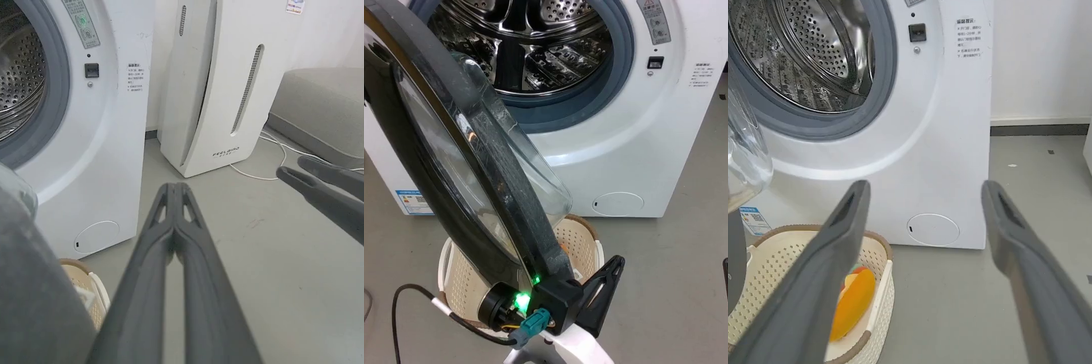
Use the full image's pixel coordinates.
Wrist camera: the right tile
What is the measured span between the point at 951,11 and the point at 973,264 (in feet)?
1.67

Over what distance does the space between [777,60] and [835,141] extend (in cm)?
37.8

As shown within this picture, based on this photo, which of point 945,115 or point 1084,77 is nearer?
point 945,115

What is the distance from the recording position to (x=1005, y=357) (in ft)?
1.62

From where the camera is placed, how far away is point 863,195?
100 mm

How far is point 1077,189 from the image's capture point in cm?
75.8

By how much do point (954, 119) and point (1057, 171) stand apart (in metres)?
0.55

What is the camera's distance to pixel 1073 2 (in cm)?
69.2

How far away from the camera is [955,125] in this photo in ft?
1.41

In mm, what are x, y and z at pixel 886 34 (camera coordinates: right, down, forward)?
(-32, -200, 378)

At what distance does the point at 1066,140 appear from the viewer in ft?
3.05

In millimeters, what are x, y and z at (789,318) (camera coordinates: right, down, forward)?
(-26, 29, 62)

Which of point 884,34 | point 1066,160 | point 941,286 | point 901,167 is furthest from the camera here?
point 1066,160

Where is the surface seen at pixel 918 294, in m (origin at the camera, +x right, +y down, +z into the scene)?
(0.018, 0.239, 0.607)

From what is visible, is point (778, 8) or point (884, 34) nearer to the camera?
point (884, 34)

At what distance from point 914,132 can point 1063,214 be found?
1.561 ft

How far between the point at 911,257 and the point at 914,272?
0.130ft

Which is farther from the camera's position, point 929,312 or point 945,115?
point 929,312

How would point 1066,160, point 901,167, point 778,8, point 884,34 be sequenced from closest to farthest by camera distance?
1. point 884,34
2. point 901,167
3. point 778,8
4. point 1066,160

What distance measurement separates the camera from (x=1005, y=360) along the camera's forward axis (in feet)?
1.60

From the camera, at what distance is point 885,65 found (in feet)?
1.33

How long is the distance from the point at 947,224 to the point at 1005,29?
0.58 meters

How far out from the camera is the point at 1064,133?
94.4cm
